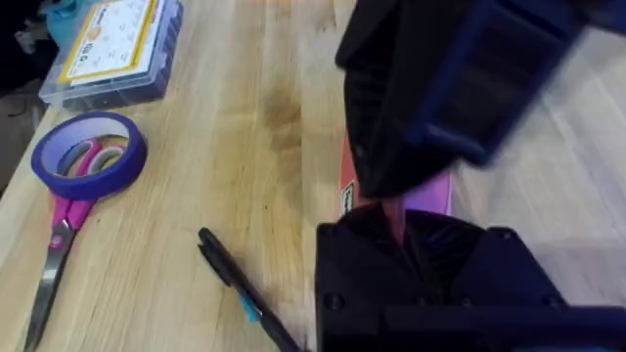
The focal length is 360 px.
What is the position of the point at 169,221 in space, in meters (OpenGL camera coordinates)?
(-0.126, -0.037, -0.320)

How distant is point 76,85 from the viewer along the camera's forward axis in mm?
392

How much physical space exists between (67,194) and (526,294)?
14.19 inches

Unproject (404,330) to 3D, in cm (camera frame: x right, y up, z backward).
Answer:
(2.6, -4.1, -9.7)

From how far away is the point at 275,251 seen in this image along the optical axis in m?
0.289

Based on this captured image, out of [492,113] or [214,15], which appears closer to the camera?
[492,113]

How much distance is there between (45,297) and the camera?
0.962ft

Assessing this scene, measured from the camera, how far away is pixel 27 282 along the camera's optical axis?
1.016 feet

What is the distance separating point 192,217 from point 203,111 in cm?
13.1

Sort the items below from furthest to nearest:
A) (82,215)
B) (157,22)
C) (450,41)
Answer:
(157,22), (82,215), (450,41)

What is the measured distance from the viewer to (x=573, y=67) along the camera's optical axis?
344 millimetres

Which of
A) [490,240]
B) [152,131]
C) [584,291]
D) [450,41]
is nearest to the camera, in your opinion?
[450,41]

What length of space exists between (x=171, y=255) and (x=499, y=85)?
27.9cm

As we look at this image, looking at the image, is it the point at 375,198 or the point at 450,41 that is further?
the point at 375,198

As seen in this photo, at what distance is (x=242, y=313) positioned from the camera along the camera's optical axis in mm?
266

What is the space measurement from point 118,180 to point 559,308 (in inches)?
13.60

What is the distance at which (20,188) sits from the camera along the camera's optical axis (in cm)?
37.1

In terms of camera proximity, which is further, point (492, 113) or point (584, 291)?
point (584, 291)

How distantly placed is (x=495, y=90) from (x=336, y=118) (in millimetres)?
258

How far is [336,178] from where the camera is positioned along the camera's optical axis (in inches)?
12.50

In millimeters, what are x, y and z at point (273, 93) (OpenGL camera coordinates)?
(-40, 94, -389)

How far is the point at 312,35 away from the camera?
433mm

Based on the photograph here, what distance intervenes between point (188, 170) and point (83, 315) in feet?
0.484
